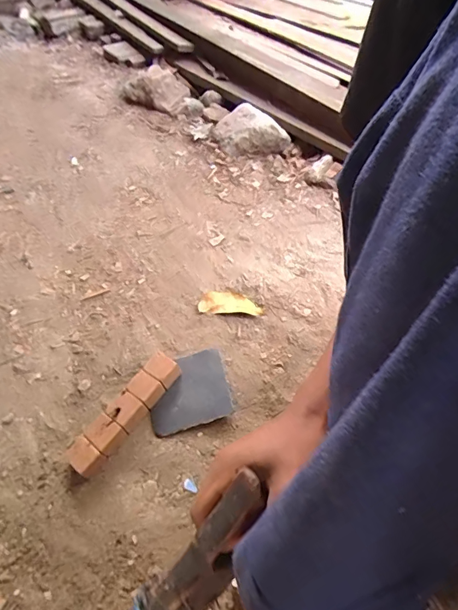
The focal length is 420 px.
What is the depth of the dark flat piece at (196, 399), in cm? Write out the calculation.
Edges: (150, 414), (230, 388)
Physical size ≈ 12.2 cm
Apparent size = √((230 − 150)² + (414 − 388)²) = 84 px
Depth = focal length × physical size ÷ apparent size = 420 × 12.2 ÷ 84 = 61.0 cm
